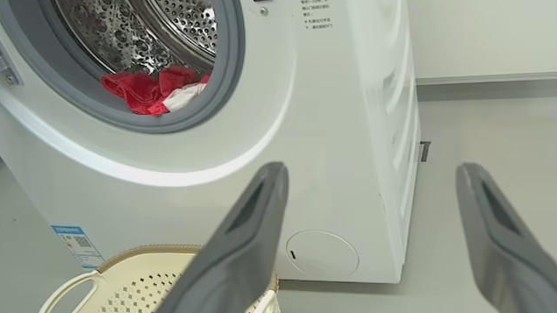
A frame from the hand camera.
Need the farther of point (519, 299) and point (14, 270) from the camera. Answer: Point (14, 270), by depth.
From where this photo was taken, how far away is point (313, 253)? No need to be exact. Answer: It's 62 cm away.
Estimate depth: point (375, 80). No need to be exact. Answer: The depth is 50 cm.
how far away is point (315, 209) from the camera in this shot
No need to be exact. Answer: It's about 57 cm away.
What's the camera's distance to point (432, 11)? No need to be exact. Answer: About 94 cm from the camera.
